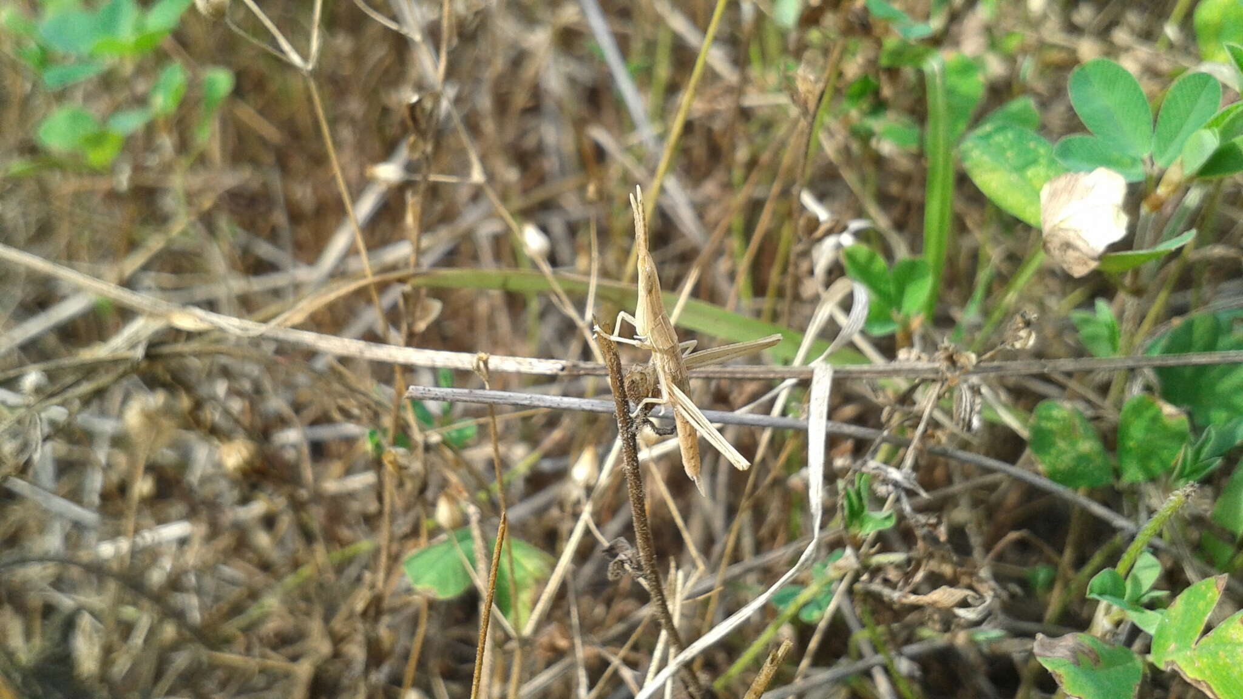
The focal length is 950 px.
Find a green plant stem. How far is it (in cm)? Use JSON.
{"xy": [936, 178], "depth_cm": 20.6}
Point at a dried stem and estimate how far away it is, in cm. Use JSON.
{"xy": [640, 497], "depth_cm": 14.6}
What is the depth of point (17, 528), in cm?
25.4
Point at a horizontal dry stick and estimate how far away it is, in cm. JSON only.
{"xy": [773, 425], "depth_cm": 16.7}
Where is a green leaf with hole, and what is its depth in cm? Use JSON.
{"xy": [456, 580], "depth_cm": 18.2}
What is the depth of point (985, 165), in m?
0.180
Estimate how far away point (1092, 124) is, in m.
0.171
